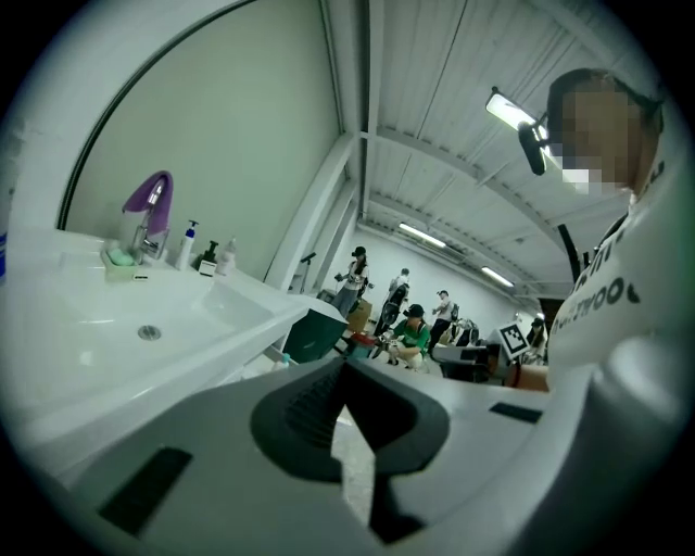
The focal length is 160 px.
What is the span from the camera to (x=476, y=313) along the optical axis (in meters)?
3.71

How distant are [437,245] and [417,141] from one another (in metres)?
2.71

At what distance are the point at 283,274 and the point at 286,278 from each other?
0.05 metres

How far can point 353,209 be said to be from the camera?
330.7cm

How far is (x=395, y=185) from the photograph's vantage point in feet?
8.79

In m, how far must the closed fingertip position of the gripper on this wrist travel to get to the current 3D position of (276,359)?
0.67

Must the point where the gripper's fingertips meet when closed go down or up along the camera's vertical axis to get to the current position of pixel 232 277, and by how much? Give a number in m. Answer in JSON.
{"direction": "up", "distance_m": 0.060}

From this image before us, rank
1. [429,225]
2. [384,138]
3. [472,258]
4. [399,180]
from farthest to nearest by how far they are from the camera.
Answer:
[472,258] → [429,225] → [399,180] → [384,138]

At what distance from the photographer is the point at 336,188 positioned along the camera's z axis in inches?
92.84

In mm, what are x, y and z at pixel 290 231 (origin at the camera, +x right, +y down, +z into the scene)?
(-532, -480, 1588)

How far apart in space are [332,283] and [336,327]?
275.6 centimetres

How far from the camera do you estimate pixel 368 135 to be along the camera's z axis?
1.60m

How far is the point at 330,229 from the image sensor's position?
8.425 feet

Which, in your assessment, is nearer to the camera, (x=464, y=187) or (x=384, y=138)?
(x=384, y=138)

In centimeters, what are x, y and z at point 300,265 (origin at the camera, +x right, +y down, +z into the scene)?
(-63.3, -20.0, 238.0)

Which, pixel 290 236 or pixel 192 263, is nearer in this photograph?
pixel 192 263

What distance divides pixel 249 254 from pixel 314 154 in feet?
3.72

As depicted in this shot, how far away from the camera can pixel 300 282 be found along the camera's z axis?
8.262ft

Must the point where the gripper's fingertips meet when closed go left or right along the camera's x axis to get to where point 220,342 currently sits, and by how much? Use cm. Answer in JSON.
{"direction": "left", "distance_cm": 22.4}

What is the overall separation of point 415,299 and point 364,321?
160.8 centimetres

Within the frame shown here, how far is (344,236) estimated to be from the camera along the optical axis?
343.1 centimetres

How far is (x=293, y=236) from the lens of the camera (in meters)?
1.59

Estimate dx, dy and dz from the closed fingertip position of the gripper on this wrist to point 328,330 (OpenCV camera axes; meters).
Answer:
(-0.127, 0.373, 1.199)

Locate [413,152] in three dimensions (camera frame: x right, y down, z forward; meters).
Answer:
(0.853, -1.538, 1.607)

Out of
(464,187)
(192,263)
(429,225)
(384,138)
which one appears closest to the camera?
(192,263)

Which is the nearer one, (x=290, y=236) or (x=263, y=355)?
(x=263, y=355)

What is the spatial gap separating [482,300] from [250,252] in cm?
525.4
